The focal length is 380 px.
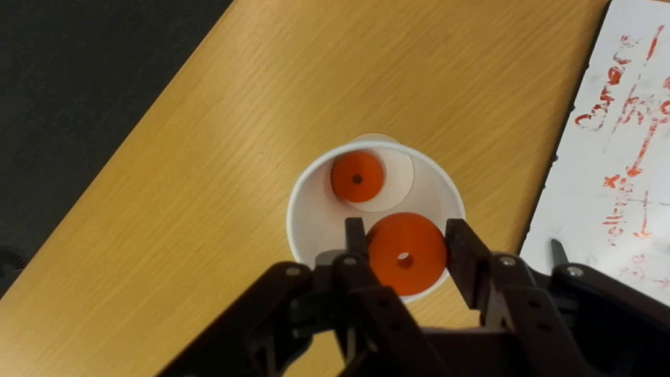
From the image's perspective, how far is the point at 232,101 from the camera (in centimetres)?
28.6

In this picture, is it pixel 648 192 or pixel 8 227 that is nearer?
pixel 648 192

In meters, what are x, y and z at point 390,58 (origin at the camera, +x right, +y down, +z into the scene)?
(0.038, -0.092, 0.266)

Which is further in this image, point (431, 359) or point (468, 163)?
point (468, 163)

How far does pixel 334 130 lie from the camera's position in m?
0.286

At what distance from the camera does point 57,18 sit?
1295 millimetres

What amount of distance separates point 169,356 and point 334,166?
0.256 meters

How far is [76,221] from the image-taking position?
0.332m

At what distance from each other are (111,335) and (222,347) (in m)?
0.352

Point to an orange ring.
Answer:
(406,239)

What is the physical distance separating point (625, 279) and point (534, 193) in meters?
0.099

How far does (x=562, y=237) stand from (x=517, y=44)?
0.477 ft

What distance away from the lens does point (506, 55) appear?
25.9 centimetres

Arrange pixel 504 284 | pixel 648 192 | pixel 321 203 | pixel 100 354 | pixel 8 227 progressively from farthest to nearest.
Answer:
1. pixel 8 227
2. pixel 100 354
3. pixel 648 192
4. pixel 321 203
5. pixel 504 284

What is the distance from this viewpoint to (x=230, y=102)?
28.7 centimetres

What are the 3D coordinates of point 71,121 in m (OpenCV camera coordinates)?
(-0.969, -0.252, 1.405)

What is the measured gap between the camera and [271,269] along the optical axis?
4.72 inches

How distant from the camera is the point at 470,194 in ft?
0.958

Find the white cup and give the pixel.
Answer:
[308, 209]
